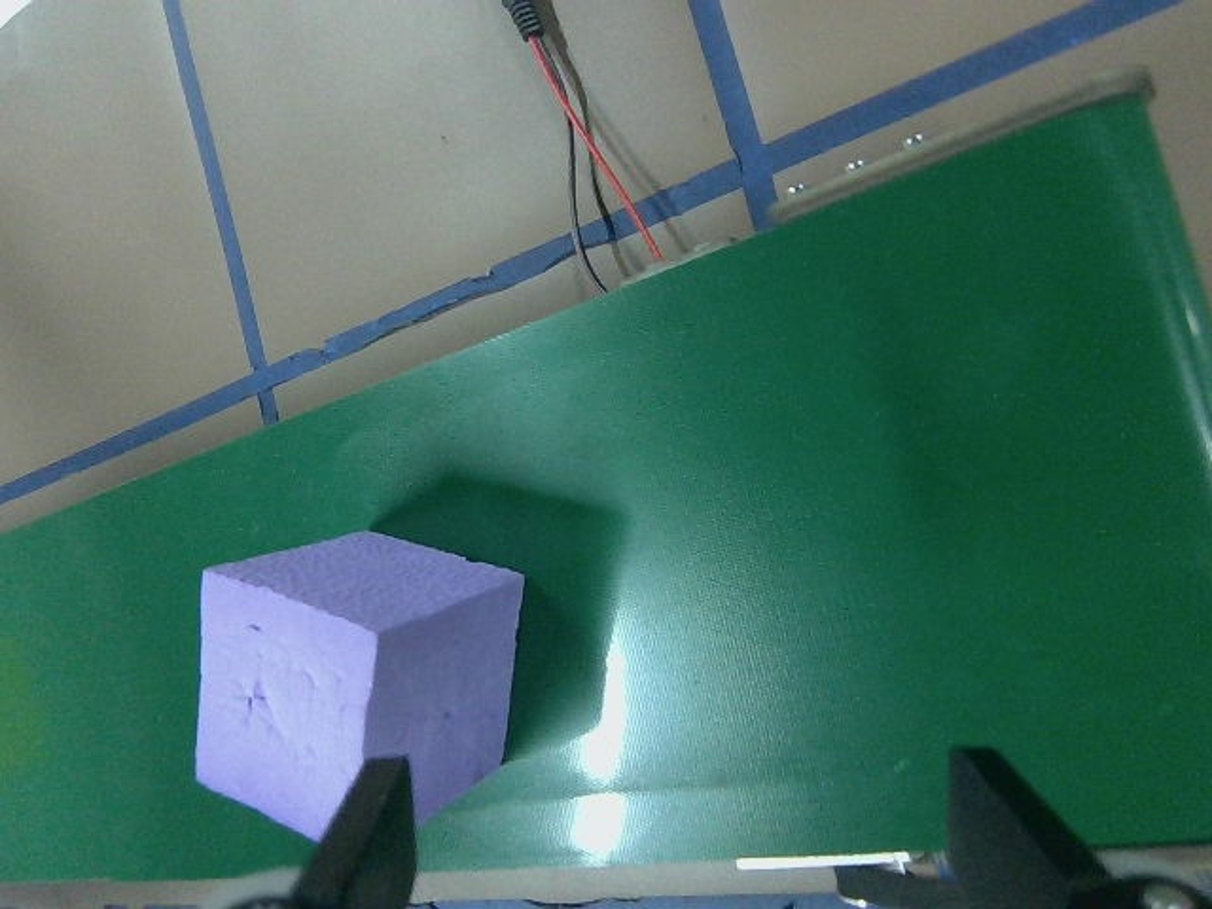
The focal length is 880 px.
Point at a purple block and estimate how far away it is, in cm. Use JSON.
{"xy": [355, 648], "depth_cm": 20.1}
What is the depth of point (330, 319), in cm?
37.1
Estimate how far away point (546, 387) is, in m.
0.243
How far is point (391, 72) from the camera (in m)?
0.349
